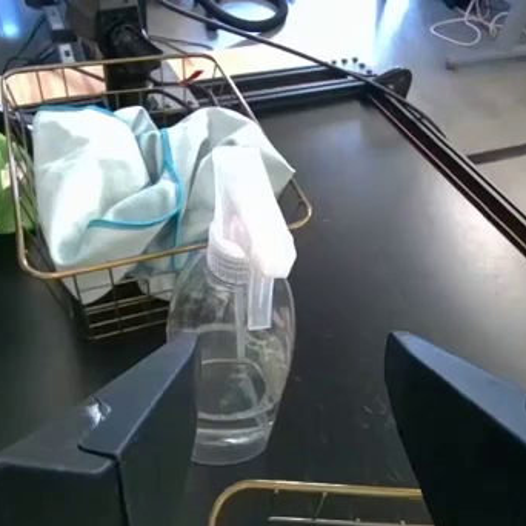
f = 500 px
TCP to the bottle at pixel (229, 354) along tool axis:
16 centimeters
the bottle at pixel (229, 354) lateral side:
Left
the blue-filled basket at pixel (154, 169) left-right relation to gripper:
Left
